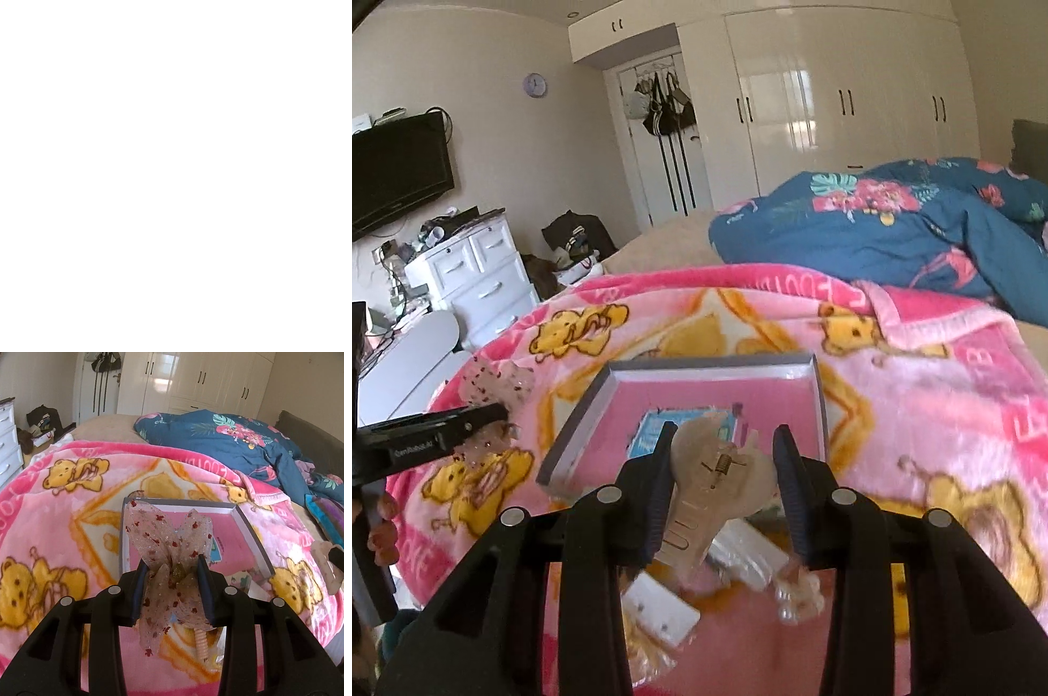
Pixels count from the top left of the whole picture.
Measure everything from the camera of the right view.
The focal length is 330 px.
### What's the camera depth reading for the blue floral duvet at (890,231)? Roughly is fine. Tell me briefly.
I'd estimate 0.50 metres.

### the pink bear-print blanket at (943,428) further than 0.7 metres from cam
no

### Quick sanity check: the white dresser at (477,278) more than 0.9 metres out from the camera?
yes

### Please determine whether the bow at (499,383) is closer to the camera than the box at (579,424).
yes

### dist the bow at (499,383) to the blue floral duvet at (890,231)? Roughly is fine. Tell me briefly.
About 0.62 metres apart.

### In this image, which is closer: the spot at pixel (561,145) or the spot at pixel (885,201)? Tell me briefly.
The spot at pixel (885,201) is closer.

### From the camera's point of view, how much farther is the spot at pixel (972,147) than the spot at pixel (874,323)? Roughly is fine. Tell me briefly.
Close to 1.12 metres.

